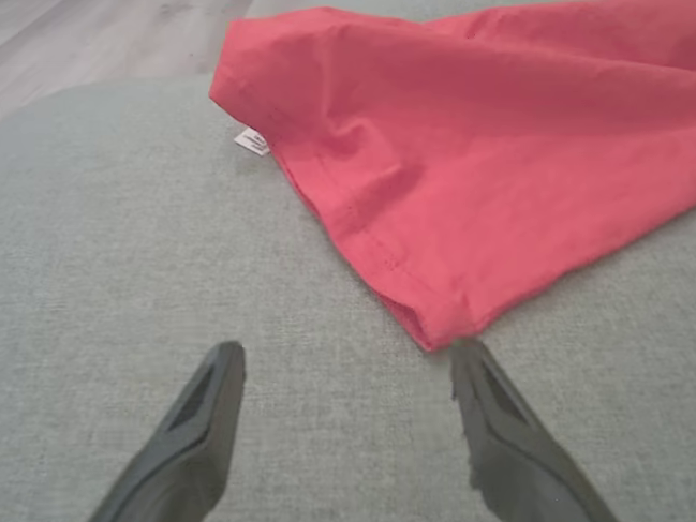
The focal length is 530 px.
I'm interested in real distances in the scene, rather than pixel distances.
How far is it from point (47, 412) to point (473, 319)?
14.2cm

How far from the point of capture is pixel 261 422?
0.156m

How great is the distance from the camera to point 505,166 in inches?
9.72

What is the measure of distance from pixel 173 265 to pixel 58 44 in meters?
1.718

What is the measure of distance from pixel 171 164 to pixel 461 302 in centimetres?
17.5

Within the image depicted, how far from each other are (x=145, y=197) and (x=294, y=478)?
164 mm

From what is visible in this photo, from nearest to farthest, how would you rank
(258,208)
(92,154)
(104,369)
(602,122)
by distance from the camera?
(104,369) → (258,208) → (602,122) → (92,154)

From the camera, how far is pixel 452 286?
18.9 centimetres

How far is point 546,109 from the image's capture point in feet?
0.857

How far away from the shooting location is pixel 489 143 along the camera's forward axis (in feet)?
0.854

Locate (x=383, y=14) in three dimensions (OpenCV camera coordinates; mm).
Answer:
(36, -252, 562)

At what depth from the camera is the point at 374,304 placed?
0.619 ft

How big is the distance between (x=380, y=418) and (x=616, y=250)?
0.118 metres

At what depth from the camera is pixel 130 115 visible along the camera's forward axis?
33.6 centimetres

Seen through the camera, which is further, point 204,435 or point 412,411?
point 412,411

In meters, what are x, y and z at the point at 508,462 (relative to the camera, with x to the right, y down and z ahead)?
(0.024, 0.030, 0.077)

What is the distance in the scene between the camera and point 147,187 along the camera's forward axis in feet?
0.850

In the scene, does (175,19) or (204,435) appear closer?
(204,435)

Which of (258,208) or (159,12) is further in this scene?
(159,12)

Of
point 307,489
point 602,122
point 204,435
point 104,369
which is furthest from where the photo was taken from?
point 602,122

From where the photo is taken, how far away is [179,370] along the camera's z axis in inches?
6.75

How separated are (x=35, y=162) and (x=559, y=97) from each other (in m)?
0.278

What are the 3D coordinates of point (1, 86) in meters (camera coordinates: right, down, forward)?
(-0.893, -0.451, 1.370)
